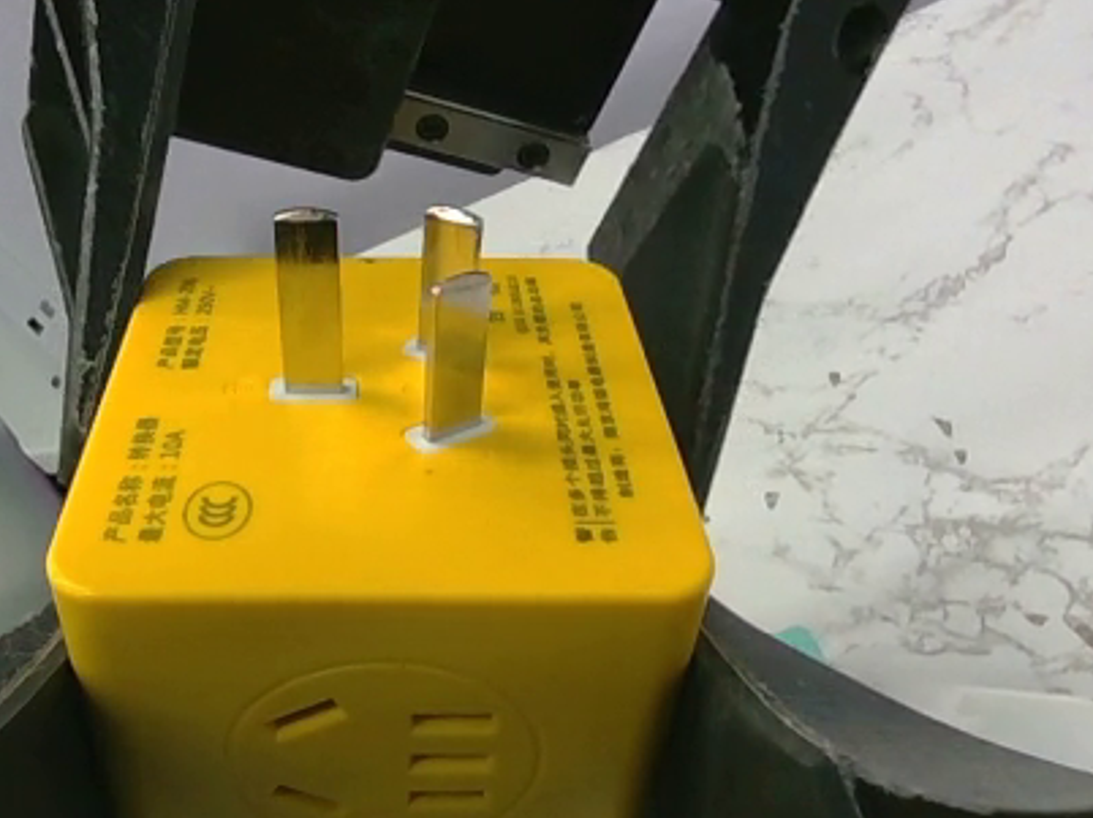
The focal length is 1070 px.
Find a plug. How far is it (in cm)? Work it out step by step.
Position in the image: (384, 563)
Edges: (50, 567), (710, 567)
Size in pixels = 710 - 50 = 660 px
Actual size ≈ 5.7 cm
Distance from the camera = focal length × actual size / size in pixels = 1070 × 5.7 / 660 = 9.2 cm
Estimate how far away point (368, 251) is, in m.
0.859
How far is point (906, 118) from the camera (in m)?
0.684
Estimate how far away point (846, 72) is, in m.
0.146
